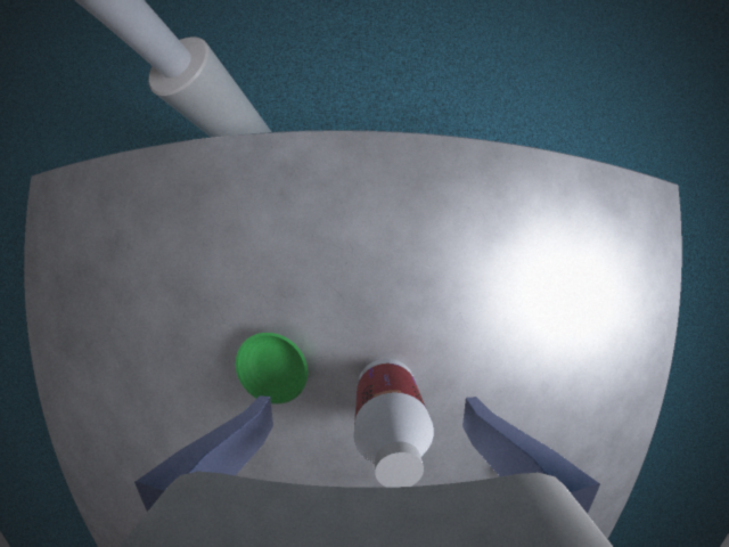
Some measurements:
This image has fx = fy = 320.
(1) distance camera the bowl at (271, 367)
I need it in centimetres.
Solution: 31.7 cm
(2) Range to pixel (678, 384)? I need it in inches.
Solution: 36.8 in
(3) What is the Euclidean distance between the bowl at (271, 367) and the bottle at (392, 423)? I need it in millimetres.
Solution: 165 mm
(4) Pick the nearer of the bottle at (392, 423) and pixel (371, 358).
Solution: the bottle at (392, 423)
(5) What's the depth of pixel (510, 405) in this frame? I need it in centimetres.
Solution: 32.1 cm
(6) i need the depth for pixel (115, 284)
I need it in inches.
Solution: 12.6 in
